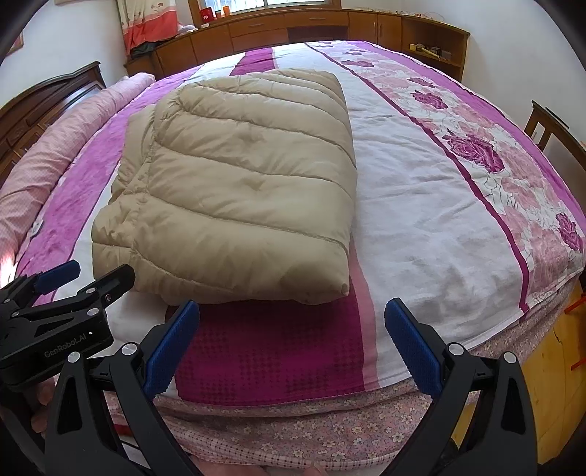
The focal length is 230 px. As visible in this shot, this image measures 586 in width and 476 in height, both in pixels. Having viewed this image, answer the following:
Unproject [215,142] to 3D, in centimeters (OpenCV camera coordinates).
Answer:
(-6.7, -8.5, 17.7)

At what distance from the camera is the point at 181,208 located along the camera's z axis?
0.16m

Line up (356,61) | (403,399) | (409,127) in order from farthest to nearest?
1. (356,61)
2. (409,127)
3. (403,399)

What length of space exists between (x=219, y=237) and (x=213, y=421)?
0.568ft

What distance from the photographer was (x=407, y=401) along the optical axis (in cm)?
14.0

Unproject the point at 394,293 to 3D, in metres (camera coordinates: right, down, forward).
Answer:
(0.090, 0.048, 0.179)

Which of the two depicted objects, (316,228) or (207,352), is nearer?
(316,228)

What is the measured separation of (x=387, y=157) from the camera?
27.8 centimetres

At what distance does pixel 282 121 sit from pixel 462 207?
0.23 m

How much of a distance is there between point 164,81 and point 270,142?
1.57 meters

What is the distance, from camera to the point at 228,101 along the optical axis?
0.20 meters

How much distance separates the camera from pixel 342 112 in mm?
226

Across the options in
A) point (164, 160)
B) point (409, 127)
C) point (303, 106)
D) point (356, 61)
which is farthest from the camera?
point (356, 61)

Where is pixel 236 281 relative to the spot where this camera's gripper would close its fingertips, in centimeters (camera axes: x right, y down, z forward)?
(-3.8, -0.9, 1.6)

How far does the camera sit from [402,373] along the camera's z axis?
0.15m

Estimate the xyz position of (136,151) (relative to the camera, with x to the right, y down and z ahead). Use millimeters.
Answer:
(-168, -95, 188)

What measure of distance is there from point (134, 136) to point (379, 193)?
29.3cm

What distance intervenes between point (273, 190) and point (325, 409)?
0.18 meters

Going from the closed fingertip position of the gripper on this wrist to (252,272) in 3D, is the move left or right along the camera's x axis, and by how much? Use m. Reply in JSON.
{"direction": "left", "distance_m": 0.026}

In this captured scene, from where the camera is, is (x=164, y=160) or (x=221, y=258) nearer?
(x=221, y=258)

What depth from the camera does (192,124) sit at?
18.8 centimetres

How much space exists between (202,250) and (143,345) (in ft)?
0.28

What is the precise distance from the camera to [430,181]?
0.808 ft

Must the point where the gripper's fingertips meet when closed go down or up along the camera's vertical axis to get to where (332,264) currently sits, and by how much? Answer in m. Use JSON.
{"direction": "up", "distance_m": 0.020}

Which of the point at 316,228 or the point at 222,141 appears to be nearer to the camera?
the point at 316,228

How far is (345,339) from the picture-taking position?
168 millimetres

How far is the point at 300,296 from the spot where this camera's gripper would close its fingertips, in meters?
0.02
